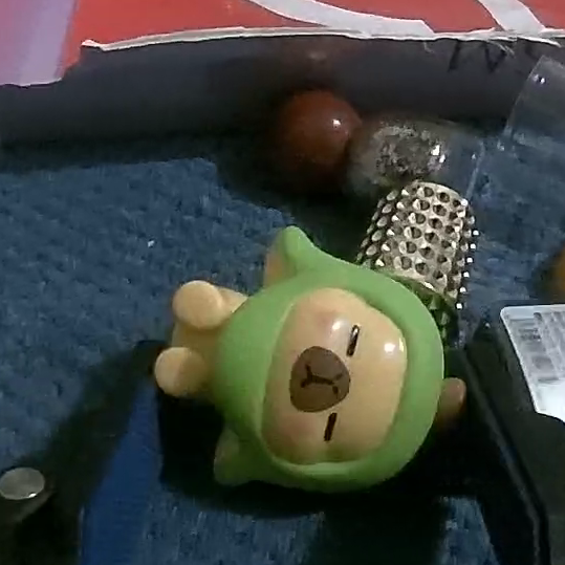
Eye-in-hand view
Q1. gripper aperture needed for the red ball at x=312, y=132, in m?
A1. ~0.019 m

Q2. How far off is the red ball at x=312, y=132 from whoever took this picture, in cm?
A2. ~15.6 cm

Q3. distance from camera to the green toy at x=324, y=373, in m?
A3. ~0.094 m

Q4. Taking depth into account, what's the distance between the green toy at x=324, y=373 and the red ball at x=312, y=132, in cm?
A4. ~7.5 cm

